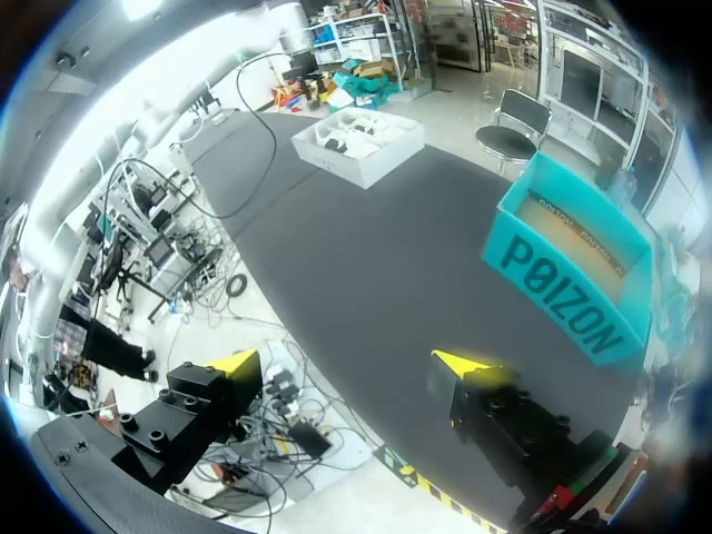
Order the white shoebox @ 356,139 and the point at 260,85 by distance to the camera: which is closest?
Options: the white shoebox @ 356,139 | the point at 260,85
the white shoebox @ 356,139
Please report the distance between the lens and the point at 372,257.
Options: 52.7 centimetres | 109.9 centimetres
52.7 centimetres
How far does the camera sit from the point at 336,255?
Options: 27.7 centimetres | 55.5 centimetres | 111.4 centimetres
55.5 centimetres
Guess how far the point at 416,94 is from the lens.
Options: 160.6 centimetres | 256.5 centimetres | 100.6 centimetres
256.5 centimetres
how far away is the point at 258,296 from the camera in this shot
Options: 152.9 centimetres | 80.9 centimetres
152.9 centimetres
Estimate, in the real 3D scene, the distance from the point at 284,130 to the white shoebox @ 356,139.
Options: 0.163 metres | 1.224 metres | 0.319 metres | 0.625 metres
0.625 metres
